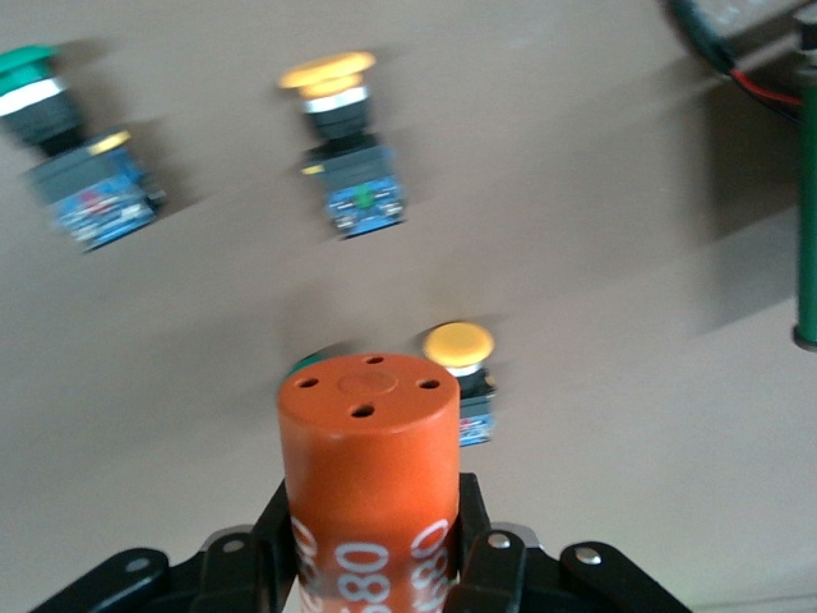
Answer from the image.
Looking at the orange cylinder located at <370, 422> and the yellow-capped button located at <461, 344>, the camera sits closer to the orange cylinder.
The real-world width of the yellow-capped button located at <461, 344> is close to 4.0 centimetres.
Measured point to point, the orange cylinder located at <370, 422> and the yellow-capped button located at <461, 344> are 19.0 centimetres apart.
